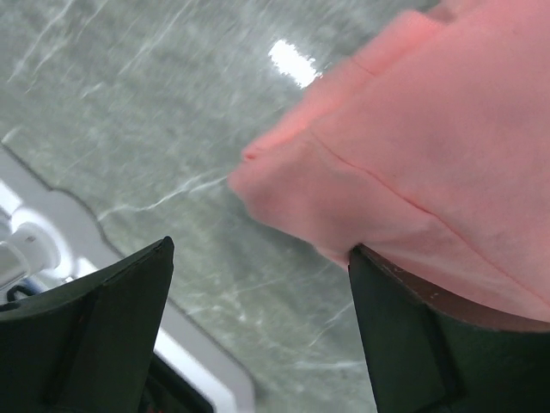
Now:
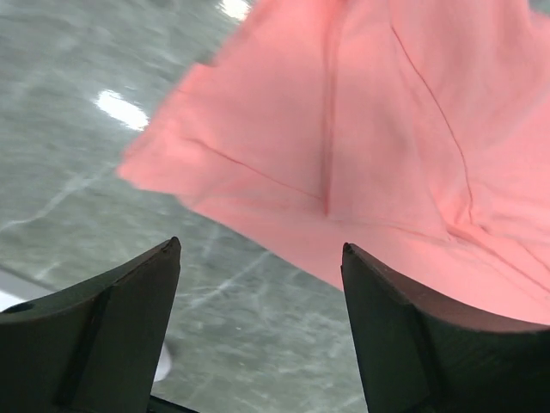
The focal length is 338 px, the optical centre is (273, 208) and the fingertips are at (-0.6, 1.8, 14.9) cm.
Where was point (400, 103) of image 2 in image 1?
out of view
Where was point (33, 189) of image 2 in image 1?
[147, 178]
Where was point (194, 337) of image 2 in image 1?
[289, 395]
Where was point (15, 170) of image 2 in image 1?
[131, 151]
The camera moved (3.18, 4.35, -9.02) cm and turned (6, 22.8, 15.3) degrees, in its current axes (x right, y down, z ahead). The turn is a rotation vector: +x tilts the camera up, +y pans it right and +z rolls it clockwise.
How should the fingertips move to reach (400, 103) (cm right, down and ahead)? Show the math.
In image 1: out of view, so can't triangulate
Depth by eye ≈ 23.1 cm
Right of the camera = (x - centre x) * depth / focal length = (400 - 273) * 23.1 / 338 = 8.7 cm
Down from the camera = (y - centre y) * depth / focal length = (103 - 208) * 23.1 / 338 = -7.2 cm
Offset = (right, down, depth) - fingertips = (8.7, -7.2, 23.1) - (-0.6, 1.8, 14.9) = (9.3, -9.0, 8.2) cm
If I closed now, would that point be between the fingertips? no
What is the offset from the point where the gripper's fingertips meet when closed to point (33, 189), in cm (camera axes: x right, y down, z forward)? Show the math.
In image 1: (147, 178)
Lens distortion: small
Corrected for the turn = (147, 178) rotated by (-6, -22.8, -15.3) degrees = (-43, 276)
Parallax in y = 276 - 189 = 87 px
Pixels from centre = 276 - 208 = 68 px
Depth = (focal length * move down - pixels from centre * move ahead) / parallax = (338 * 4.35 - 68 * (-9.02)) / 87 = (1470.3 - (-613.36)) / 87 = 2083.66 / 87 = 24.0 cm
Right of the camera ≈ -17.3 cm
Down from the camera ≈ -1.4 cm
Offset = (right, down, depth) - fingertips = (-17.3, -1.4, 24.0) - (-0.6, 1.8, 14.9) = (-16.7, -3.2, 9.1) cm
If I closed now, would that point be between the fingertips? no
